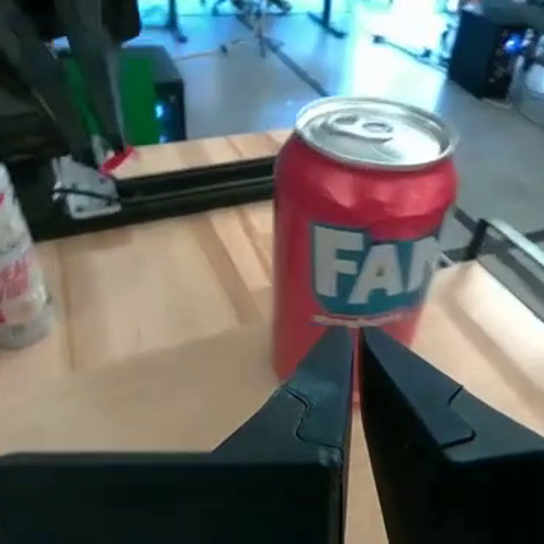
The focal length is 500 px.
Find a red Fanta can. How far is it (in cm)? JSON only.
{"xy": [366, 180], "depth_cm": 15.1}
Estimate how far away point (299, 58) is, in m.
3.812
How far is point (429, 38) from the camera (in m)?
4.191
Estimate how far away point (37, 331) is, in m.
0.414
